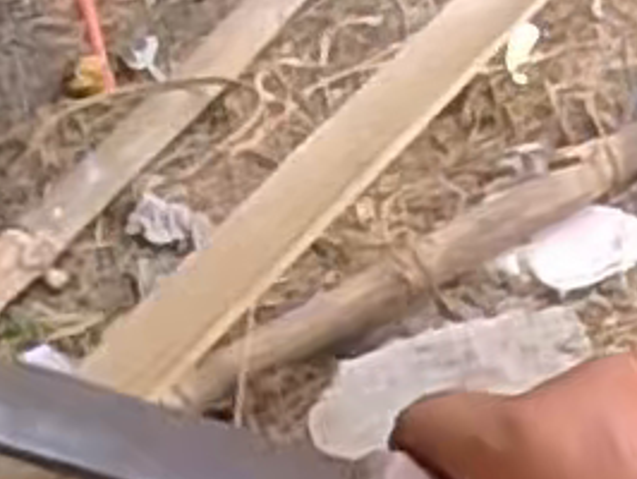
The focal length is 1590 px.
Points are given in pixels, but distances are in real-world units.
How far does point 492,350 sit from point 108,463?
429mm

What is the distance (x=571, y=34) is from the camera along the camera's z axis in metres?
1.01

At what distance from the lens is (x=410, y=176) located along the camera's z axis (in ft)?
3.18

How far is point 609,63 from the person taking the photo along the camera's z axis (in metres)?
1.00

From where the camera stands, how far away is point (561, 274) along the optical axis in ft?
2.98

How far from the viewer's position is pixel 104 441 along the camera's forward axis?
378mm

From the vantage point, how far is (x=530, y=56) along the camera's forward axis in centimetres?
99.5

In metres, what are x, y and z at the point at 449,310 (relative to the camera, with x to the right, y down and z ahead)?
(0.073, 0.039, 0.892)

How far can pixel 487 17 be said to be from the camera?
1.459 feet

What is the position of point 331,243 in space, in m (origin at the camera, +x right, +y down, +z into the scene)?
(0.008, 0.002, 0.929)

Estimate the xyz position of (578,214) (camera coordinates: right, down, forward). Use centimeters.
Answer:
(15.1, -1.5, 92.3)

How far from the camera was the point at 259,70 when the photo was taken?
3.290 ft

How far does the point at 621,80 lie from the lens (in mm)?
991
